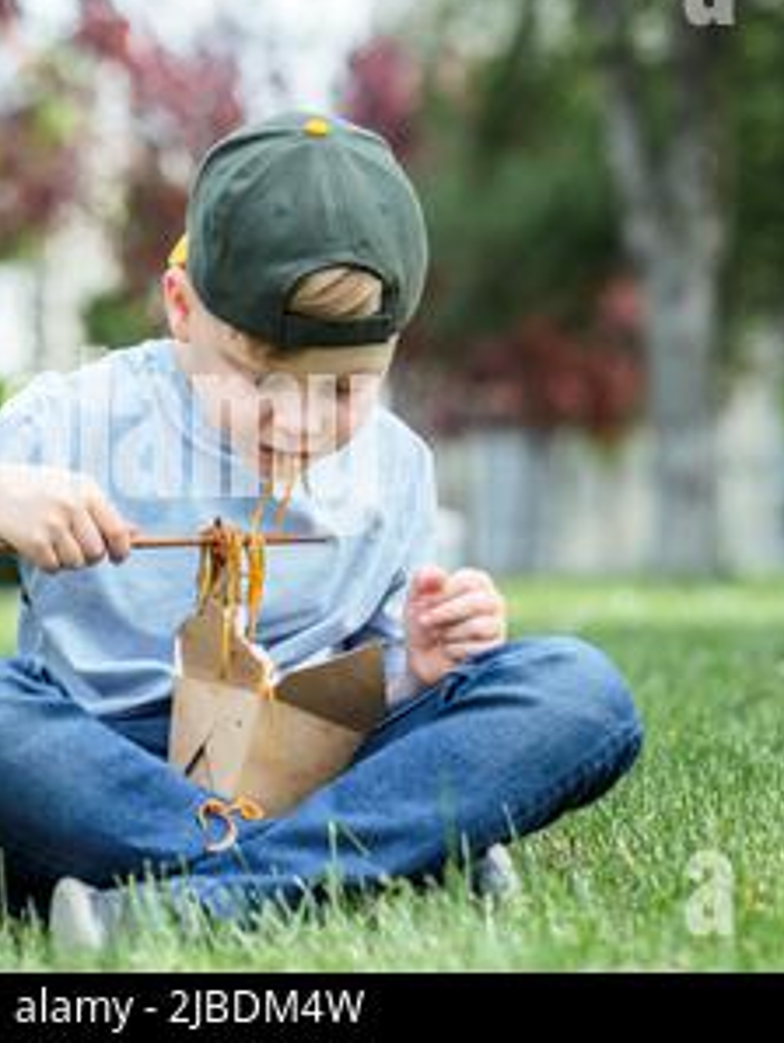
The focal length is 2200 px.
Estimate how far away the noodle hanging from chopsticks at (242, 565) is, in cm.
266.6
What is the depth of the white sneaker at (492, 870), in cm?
259.0
